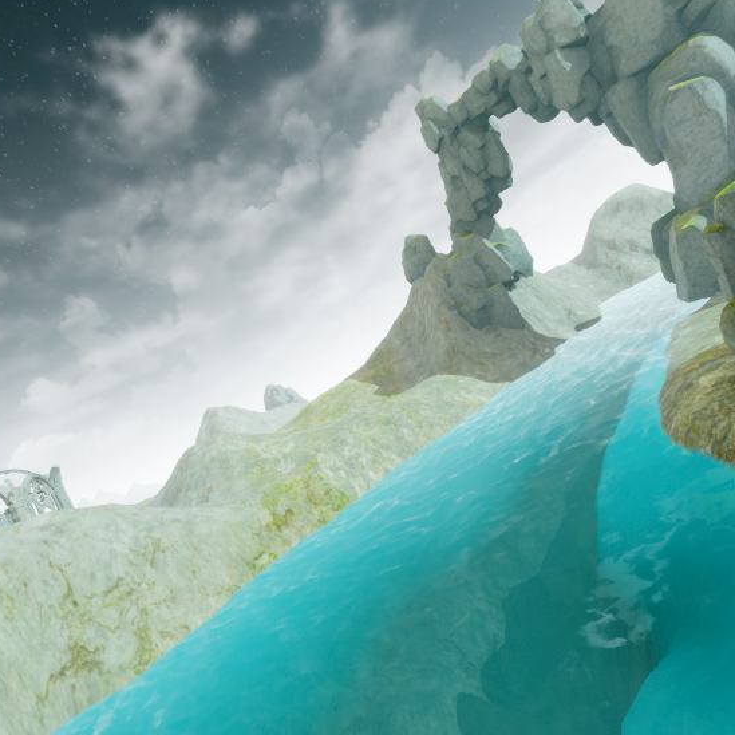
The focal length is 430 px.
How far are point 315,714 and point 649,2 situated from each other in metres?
49.7

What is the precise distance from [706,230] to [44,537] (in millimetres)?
34063

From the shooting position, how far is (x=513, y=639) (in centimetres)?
2086

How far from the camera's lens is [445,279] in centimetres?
4732

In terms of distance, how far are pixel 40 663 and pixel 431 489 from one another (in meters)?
21.1

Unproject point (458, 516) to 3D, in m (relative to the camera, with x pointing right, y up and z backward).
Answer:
(5.00, -8.24, -24.52)

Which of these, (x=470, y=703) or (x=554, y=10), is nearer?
(x=470, y=703)

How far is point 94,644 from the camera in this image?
1920 cm

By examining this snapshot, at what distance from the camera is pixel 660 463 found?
1518 cm

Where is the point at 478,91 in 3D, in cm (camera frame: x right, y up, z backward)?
(1107, 2777, -4243)

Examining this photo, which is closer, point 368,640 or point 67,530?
point 368,640

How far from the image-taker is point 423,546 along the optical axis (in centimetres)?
2396

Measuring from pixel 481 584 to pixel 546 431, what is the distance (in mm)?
13249

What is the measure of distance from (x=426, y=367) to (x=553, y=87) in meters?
27.9

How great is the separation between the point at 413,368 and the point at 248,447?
69.5 feet

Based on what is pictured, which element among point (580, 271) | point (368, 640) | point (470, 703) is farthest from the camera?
point (580, 271)

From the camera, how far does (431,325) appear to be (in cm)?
4714

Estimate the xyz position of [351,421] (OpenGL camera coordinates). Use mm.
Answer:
(-1382, -4244, -34566)

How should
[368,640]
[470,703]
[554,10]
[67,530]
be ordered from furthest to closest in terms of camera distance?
1. [554,10]
2. [67,530]
3. [368,640]
4. [470,703]

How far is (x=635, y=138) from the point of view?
36389mm

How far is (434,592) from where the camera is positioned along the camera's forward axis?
22083mm

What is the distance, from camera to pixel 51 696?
17.8 m

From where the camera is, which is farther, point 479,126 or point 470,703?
point 479,126
